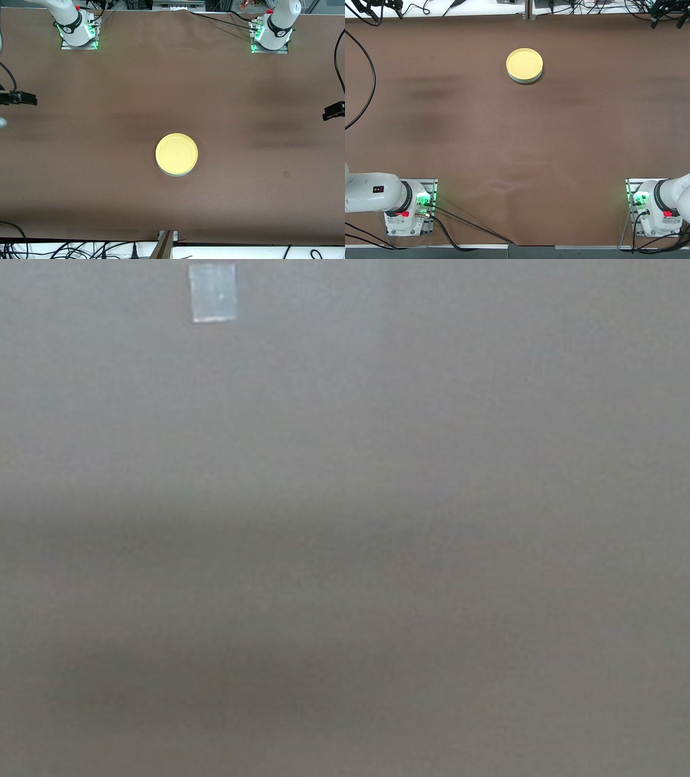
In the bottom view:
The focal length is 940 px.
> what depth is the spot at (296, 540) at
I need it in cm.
53.3
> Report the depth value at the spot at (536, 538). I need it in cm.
55.4
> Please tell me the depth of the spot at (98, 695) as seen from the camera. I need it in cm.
53.2
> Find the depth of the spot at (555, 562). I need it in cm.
55.8
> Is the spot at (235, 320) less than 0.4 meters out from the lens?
No
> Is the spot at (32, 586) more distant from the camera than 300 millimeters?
Yes
